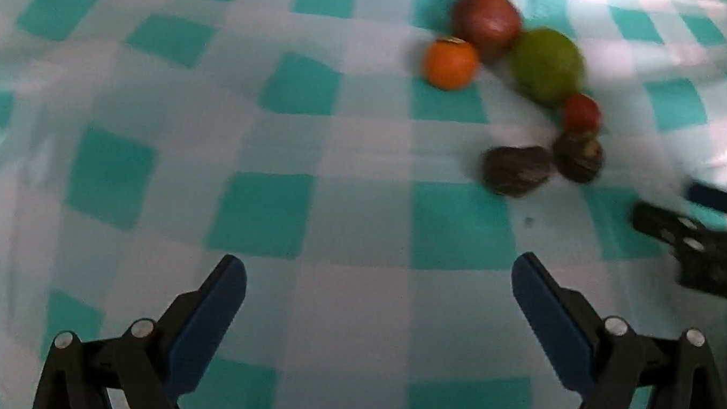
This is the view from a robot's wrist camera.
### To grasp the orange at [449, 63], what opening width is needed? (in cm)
Probably around 4.3cm.

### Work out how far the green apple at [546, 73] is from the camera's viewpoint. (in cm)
About 21.5cm from the camera.

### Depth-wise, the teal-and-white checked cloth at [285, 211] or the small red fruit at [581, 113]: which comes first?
The teal-and-white checked cloth sits closer.

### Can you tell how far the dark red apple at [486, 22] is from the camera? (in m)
0.229m, roughly.

